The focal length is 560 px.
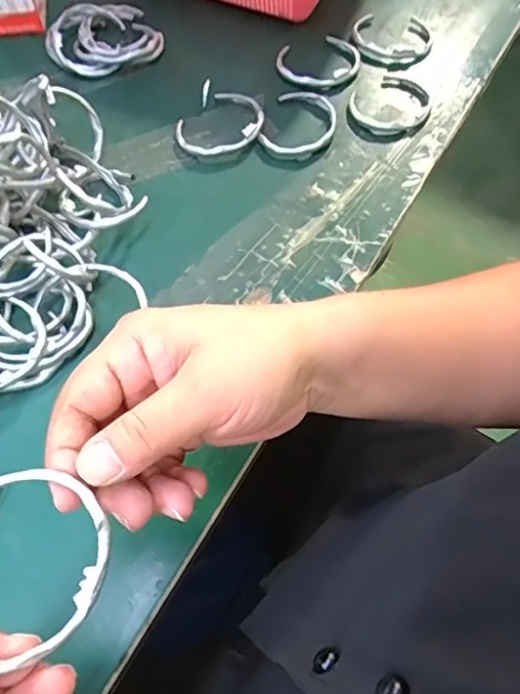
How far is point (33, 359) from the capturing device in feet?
1.014

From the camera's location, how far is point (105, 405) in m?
0.213

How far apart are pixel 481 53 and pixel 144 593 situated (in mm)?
468

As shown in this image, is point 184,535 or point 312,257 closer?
point 184,535

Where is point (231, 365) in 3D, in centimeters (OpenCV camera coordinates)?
(-1.1, 0.7, 20.6)

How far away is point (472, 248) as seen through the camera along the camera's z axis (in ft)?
4.267

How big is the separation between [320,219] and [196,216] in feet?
0.272

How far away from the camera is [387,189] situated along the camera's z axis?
39.2 cm

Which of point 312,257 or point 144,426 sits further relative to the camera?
point 312,257

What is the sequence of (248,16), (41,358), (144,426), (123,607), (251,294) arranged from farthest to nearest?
1. (248,16)
2. (251,294)
3. (41,358)
4. (123,607)
5. (144,426)

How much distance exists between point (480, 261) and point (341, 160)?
1.015m

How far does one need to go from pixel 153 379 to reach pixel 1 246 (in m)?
0.159

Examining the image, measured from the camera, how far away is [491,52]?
456mm

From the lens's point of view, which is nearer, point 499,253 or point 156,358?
point 156,358

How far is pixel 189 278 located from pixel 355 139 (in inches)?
6.61

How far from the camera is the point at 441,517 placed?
21.8 cm

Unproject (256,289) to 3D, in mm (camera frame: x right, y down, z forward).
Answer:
(-2, -36, 348)

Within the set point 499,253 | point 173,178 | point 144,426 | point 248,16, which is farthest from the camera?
point 499,253

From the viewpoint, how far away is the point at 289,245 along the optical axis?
366 mm

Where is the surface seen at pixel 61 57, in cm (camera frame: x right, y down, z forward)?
(-15.4, -22.5, 43.3)

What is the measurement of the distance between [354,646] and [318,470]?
0.279 metres

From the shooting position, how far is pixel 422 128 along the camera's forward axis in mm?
418

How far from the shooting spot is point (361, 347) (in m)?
0.242
